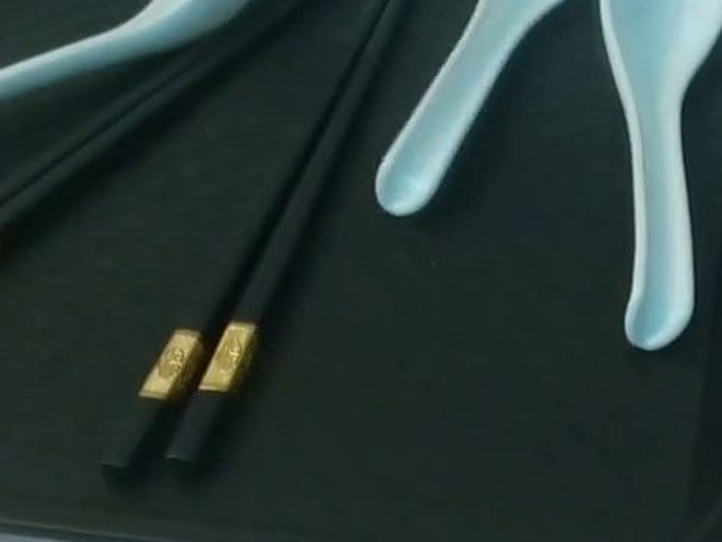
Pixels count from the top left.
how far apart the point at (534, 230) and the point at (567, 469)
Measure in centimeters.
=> 7.9 centimeters
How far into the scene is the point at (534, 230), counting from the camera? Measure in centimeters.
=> 34.9 centimeters
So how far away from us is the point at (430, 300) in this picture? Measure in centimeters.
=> 33.5 centimeters
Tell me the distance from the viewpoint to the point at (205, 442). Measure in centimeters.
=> 30.9 centimeters
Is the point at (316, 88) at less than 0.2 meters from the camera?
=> no
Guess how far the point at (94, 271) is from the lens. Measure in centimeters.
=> 35.7 centimeters
